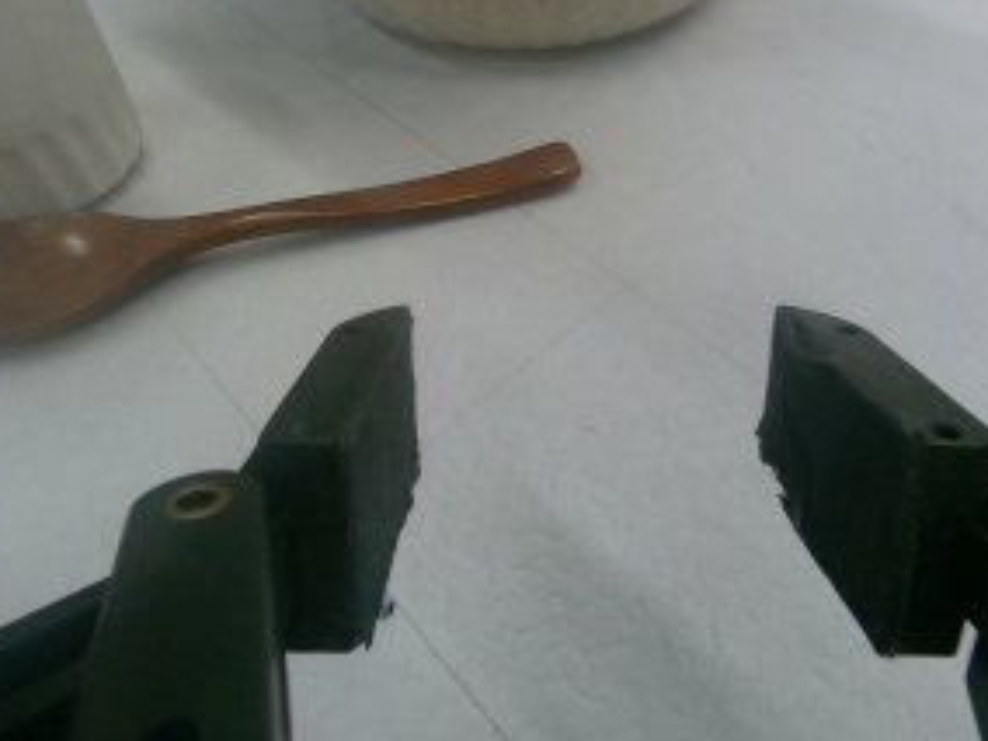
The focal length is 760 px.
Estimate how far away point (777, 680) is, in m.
0.136
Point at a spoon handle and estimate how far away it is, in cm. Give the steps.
Pixel: (537, 172)
Edge pixels: (187, 242), (579, 163)
Size in pixels = √((579 − 187)² + (242 − 163)²) = 400 px
Physical size ≈ 10.9 cm
Distance = focal length × physical size ÷ size in pixels = 760 × 10.9 ÷ 400 = 20.7 cm
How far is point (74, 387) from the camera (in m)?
0.181
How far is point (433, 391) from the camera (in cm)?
17.7
